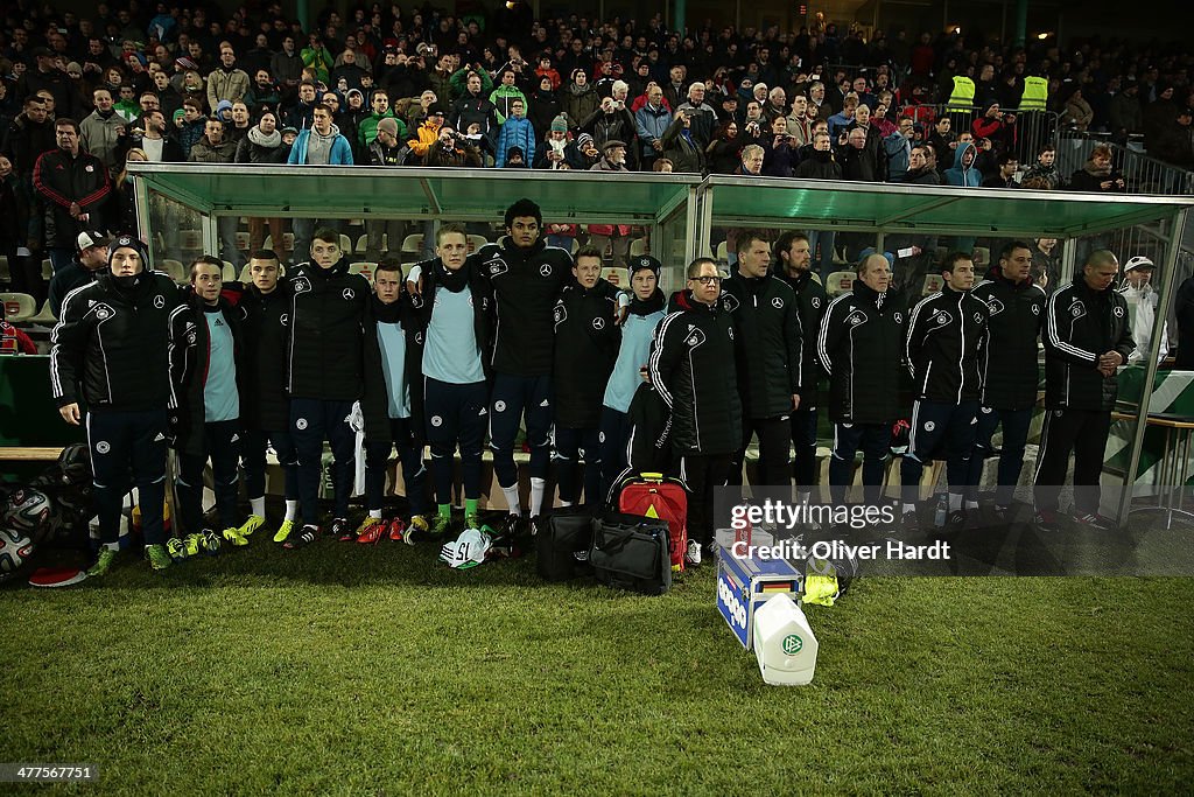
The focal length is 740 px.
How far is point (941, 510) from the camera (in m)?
5.629
